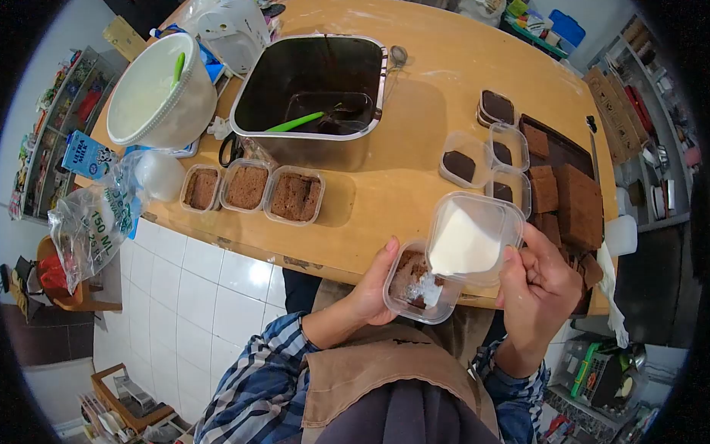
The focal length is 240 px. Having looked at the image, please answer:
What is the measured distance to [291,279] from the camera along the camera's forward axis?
1.820 feet

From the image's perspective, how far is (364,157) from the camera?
34.8cm

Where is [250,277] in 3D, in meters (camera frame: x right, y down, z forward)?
(-0.511, 0.271, 1.047)

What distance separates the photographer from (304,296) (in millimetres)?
520

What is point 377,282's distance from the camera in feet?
0.76

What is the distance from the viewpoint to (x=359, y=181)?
1.138 feet

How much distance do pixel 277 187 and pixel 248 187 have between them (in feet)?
0.15

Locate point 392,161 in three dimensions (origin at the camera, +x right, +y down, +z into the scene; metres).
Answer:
(0.058, -0.093, 0.347)

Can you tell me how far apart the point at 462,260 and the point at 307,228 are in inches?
8.82

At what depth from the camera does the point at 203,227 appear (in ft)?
1.12

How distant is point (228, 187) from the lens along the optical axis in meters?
0.31

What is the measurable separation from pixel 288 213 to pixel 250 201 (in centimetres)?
6.3

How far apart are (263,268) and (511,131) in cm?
109.4

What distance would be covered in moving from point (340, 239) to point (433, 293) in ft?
0.50

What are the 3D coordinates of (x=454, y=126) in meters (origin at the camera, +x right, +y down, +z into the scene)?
(0.170, -0.164, 0.352)

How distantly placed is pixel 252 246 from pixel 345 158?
0.20 metres

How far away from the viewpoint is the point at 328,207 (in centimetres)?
34.5

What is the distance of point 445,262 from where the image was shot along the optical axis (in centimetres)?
19.0
